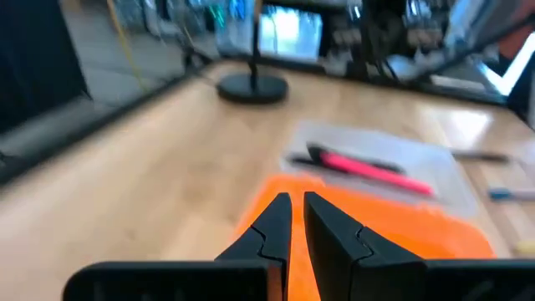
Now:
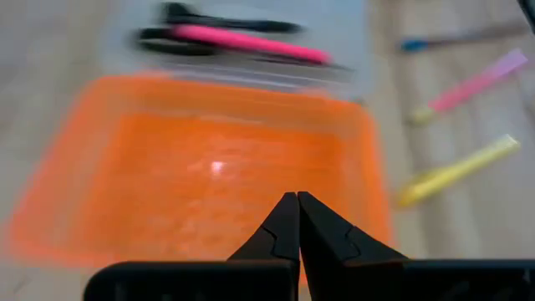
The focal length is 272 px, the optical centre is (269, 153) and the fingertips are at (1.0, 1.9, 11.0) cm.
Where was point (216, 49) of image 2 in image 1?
[349, 172]
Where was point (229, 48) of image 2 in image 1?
[358, 173]
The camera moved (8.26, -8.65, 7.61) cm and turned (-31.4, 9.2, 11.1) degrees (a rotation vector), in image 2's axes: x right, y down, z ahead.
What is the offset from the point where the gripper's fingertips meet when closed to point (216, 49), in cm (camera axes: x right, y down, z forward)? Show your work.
Same point in image 1: (349, 172)
Lens distortion: small
Corrected for the turn = (349, 172) rotated by (31.4, -9.2, -11.1) degrees = (297, 1)
Shift in x = 297 - 216 = 81 px
Pixels from centre = 297 - 269 = 28 px
Depth = (focal length * move right - pixels from centre * move ahead) / shift = (272 * 8.26 - 28 * 7.61) / 81 = (2246.72 - 213.08) / 81 = 2033.64 / 81 = 25.1 cm
Right of the camera = (x - centre x) * depth / focal length = (216 - 269) * 25.1 / 272 = -4.9 cm
Down from the camera = (y - centre y) * depth / focal length = (49 - 153) * 25.1 / 272 = -9.6 cm
Offset = (right, down, depth) - fingertips = (-4.9, -9.6, 25.1) - (1.0, 1.9, 11.0) = (-5.9, -11.5, 14.1) cm
Would closing now pinch that exact spot? no
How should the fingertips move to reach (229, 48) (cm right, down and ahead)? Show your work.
Same point in image 1: (358, 173)
Lens distortion: small
Corrected for the turn = (358, 173) rotated by (31.4, -9.2, -11.1) degrees = (306, 0)
Shift in x = 306 - 229 = 77 px
Pixels from centre = 306 - 269 = 37 px
Depth = (focal length * move right - pixels from centre * move ahead) / shift = (272 * 8.26 - 37 * 7.61) / 77 = (2246.72 - 281.57) / 77 = 1965.15 / 77 = 25.5 cm
Right of the camera = (x - centre x) * depth / focal length = (229 - 269) * 25.5 / 272 = -3.8 cm
Down from the camera = (y - centre y) * depth / focal length = (48 - 153) * 25.5 / 272 = -9.8 cm
Offset = (right, down, depth) - fingertips = (-3.8, -9.8, 25.5) - (1.0, 1.9, 11.0) = (-4.8, -11.7, 14.5) cm
Would closing now pinch that exact spot? no
